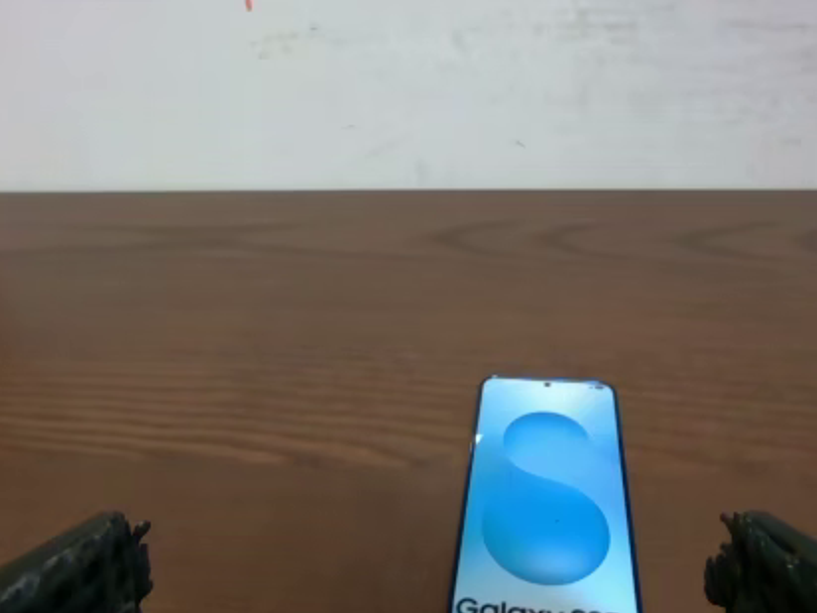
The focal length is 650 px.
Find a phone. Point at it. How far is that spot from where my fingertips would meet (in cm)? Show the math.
Where the fingertips would meet: pixel (419, 550), depth ~ 9.5 cm
Phone: pixel (546, 578), depth ~ 26.0 cm
Ahead = object depth - fingertip depth = 26.0 - 9.5 = 16.5 cm
Right of the fingertips ~ 5.0 cm
Down from the fingertips ~ 7.0 cm
Straight-line distance = sqrt(ahead**2 + right**2 + down**2) = sqrt(16.5**2 + 5.0**2 + 7.0**2) = 18.6 cm
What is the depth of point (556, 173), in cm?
59.6
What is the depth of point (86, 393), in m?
0.378
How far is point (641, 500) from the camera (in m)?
0.302
